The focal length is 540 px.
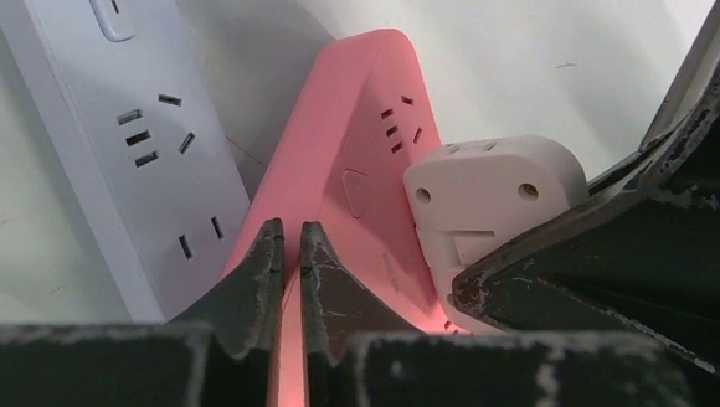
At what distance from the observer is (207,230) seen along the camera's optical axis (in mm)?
159

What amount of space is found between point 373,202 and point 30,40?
108 mm

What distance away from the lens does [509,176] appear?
15.7cm

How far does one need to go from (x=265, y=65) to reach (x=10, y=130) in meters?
0.089

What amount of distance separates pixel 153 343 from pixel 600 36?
12.54 inches

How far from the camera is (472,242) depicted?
17.6cm

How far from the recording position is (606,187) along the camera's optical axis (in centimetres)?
15.5

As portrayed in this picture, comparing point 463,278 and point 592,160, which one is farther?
point 592,160

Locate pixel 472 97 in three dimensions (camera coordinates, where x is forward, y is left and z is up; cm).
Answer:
(25.3, -5.1, 5.0)

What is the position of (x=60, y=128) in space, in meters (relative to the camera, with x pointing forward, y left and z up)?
(0.133, 0.080, 0.020)

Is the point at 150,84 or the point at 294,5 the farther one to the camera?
the point at 294,5

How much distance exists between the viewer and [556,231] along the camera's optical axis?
0.481ft

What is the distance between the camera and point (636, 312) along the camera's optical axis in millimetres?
139

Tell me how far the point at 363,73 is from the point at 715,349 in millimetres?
115

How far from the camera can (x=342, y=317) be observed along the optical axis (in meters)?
0.084

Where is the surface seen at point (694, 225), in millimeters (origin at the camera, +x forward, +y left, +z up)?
(116, -67, -4)

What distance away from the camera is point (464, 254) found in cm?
18.0

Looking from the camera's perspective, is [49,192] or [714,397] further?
[49,192]

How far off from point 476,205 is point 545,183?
2.4cm

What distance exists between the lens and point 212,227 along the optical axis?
0.524 ft

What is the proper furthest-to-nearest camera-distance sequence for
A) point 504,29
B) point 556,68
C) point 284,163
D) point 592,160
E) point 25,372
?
1. point 592,160
2. point 556,68
3. point 504,29
4. point 284,163
5. point 25,372

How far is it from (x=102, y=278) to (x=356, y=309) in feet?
0.393

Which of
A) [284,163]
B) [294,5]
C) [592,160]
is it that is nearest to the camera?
[284,163]
